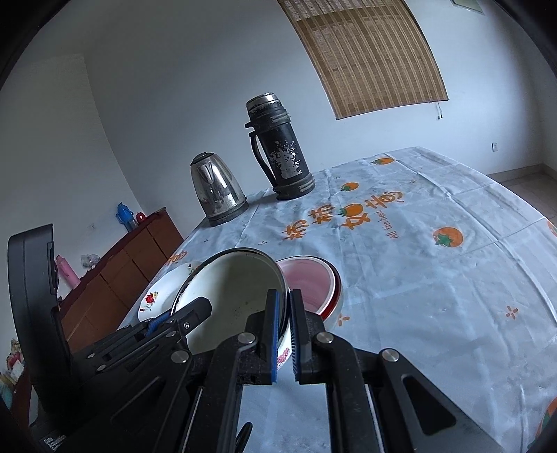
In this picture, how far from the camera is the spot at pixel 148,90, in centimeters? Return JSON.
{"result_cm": 156.8}
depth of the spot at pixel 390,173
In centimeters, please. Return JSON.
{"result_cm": 54.2}
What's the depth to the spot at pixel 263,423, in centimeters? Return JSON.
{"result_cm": 15.3}
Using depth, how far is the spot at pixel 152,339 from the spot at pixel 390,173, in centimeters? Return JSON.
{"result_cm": 64.3}
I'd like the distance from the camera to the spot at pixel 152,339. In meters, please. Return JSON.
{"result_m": 0.097}
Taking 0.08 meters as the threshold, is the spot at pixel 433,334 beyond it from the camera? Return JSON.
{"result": true}
